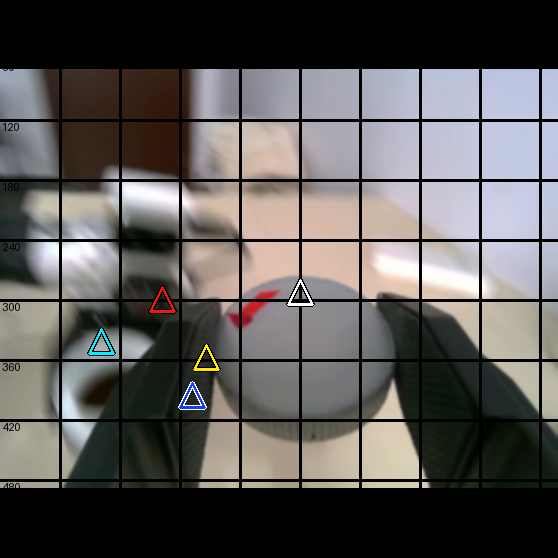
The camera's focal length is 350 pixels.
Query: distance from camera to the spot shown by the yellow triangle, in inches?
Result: I'd estimate 3.2 inches.
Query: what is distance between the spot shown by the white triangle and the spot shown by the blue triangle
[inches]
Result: roughly 1.8 inches
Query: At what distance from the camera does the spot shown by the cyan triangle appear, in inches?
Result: Estimated at 7.7 inches.
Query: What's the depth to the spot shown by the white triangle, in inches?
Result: Its depth is about 4.1 inches.
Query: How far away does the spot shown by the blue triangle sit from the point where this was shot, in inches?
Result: 2.7 inches, roughly.
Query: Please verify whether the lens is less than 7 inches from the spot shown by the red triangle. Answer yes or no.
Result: No.
